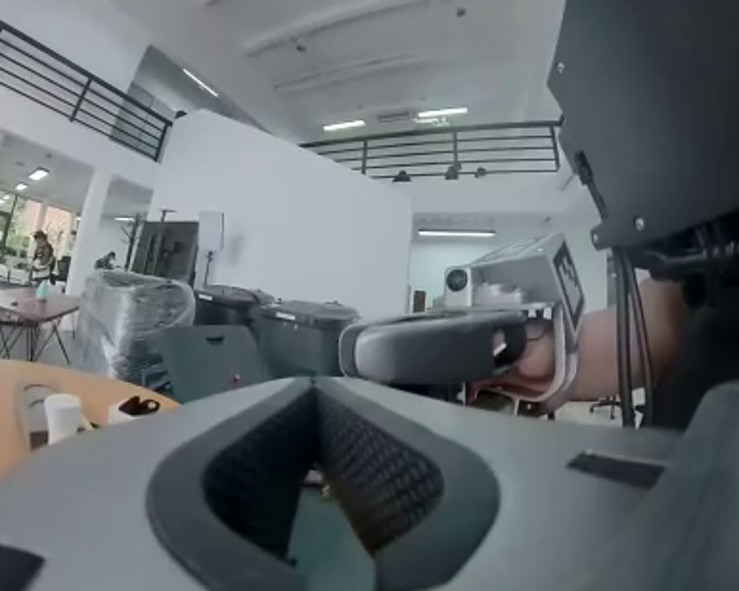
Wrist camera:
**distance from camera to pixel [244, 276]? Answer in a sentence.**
The range from the camera to pixel [244, 276] is 356.4 centimetres.

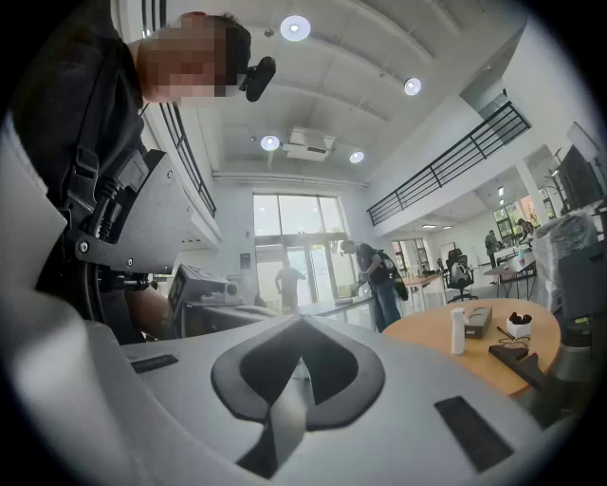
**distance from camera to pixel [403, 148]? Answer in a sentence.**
The range from the camera to pixel [403, 148] is 473.5 centimetres.

